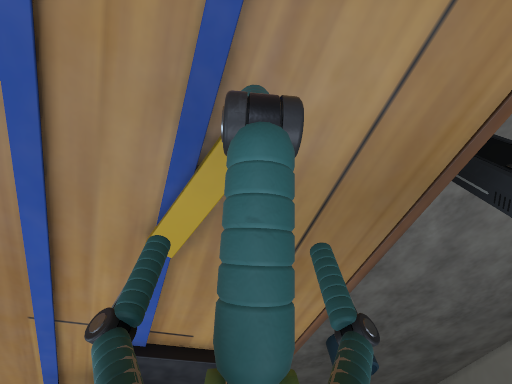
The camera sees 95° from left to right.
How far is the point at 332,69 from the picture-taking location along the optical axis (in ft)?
0.737

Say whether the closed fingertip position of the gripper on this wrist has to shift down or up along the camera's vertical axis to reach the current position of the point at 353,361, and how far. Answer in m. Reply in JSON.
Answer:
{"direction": "down", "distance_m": 0.057}

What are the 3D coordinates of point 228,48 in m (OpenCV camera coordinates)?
(-0.024, -0.125, 0.203)

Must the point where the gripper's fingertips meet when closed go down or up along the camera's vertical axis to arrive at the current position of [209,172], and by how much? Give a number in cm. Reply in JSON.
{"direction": "up", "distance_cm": 3.0}

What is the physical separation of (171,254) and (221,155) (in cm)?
15.8

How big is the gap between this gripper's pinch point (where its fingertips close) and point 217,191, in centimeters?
14.0

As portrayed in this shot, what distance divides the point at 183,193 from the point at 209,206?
0.033 m

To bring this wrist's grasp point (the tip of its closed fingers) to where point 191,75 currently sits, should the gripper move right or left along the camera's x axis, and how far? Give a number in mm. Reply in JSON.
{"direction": "left", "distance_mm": 52}

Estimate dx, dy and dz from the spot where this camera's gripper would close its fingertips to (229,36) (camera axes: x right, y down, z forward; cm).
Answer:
(-1.6, -14.2, 6.8)

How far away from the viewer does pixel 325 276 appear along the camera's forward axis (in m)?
0.128

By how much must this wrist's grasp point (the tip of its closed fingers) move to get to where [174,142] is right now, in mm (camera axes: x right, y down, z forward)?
(-81, -62, 119)

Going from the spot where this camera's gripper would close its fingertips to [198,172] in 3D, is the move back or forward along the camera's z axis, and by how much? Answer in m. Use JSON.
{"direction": "forward", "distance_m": 0.120}

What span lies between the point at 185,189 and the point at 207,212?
39 millimetres

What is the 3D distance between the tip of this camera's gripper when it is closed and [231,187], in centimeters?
8.9

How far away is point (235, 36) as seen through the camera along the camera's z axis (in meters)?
0.205

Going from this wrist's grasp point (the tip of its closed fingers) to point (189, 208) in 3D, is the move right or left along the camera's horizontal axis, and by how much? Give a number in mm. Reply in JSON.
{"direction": "left", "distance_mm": 72}

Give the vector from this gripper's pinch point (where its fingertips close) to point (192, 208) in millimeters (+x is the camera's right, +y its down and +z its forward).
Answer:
(-68, 10, 144)

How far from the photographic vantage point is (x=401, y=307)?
2.025 metres

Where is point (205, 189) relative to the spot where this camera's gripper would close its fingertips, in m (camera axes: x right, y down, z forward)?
(-0.051, -0.012, 0.132)

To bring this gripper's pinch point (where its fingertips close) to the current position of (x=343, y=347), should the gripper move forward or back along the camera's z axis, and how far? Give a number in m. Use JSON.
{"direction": "back", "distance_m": 0.031}
